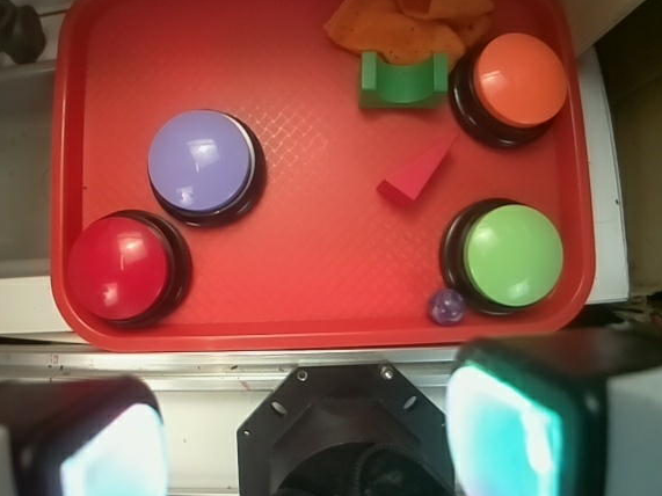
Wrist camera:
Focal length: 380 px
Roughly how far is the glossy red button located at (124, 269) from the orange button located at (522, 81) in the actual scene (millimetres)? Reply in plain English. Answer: Straight-line distance, the glossy red button located at (124, 269) to the orange button located at (522, 81): 307 millimetres.
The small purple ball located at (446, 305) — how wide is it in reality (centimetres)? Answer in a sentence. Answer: The span of the small purple ball located at (446, 305) from edge to edge is 2.6 centimetres.
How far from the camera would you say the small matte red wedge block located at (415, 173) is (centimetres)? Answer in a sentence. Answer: The distance from the camera to the small matte red wedge block located at (415, 173) is 26.5 centimetres.
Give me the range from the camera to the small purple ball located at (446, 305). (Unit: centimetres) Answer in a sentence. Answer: The small purple ball located at (446, 305) appears at a camera distance of 26.9 centimetres.
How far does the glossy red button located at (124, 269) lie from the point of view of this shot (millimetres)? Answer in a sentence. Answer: Relative to the camera, the glossy red button located at (124, 269) sits at a depth of 259 millimetres.
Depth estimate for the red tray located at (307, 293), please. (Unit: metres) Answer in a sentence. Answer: The red tray located at (307, 293) has a depth from the camera of 0.289 metres.
